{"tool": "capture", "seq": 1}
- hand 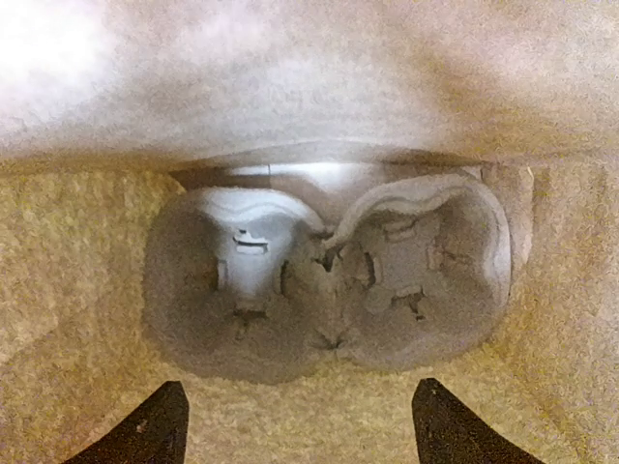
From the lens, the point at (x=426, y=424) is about 0.089 m away.
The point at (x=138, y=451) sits 0.064 m from the camera.
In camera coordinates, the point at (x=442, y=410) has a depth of 0.078 m.
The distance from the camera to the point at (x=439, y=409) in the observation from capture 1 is 0.080 m.
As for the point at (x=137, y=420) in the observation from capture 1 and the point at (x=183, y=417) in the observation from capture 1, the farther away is the point at (x=183, y=417) in the observation from capture 1.
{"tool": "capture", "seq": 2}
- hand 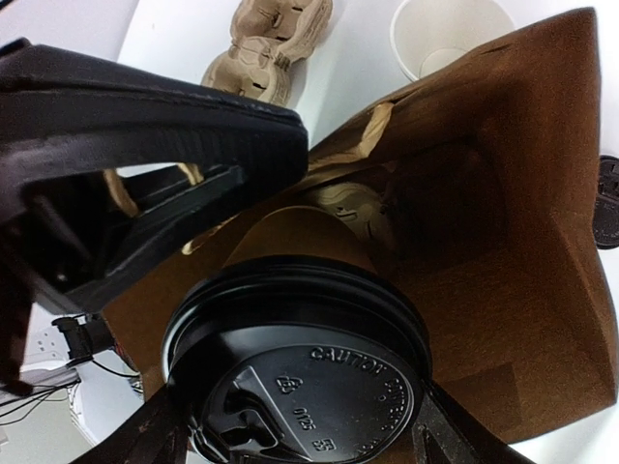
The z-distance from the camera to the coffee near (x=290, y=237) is 0.116 m.
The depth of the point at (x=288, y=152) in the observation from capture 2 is 0.074 m.
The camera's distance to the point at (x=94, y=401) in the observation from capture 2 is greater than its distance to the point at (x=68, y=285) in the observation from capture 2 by 0.600 m.
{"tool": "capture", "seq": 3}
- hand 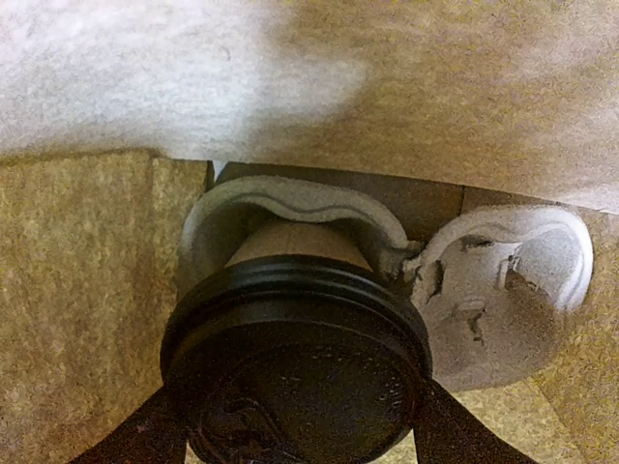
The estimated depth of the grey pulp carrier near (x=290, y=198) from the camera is 0.149 m.
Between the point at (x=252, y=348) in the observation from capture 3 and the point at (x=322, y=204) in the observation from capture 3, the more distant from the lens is the point at (x=322, y=204) in the observation from capture 3.
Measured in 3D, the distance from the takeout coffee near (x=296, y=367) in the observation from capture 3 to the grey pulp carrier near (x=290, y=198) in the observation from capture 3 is 0.085 m.
